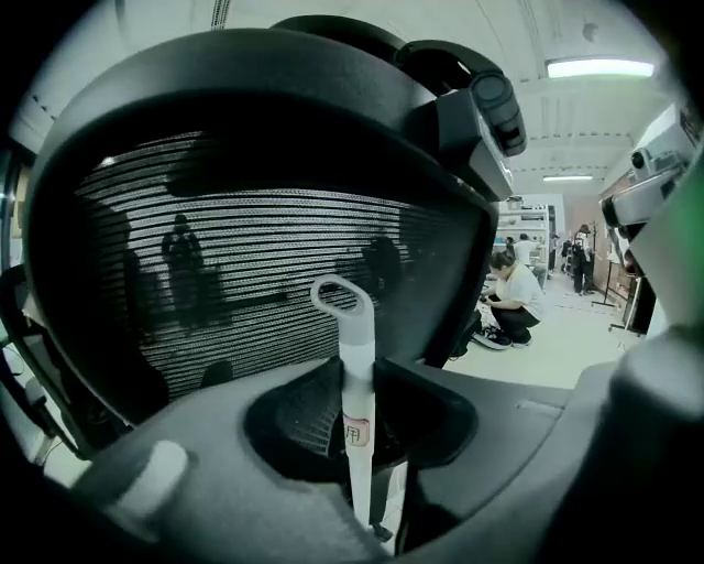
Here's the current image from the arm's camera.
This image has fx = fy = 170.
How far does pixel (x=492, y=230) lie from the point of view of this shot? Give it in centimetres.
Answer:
Close to 25.3 centimetres.
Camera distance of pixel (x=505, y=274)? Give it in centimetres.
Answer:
About 115.6 centimetres from the camera.
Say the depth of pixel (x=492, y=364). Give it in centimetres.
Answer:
103.2 centimetres or so.
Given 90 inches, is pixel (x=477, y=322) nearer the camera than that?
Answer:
Yes.
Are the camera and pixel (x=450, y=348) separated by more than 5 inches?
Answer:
Yes.
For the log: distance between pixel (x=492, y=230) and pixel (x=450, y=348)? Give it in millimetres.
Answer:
Looks like 252 millimetres.
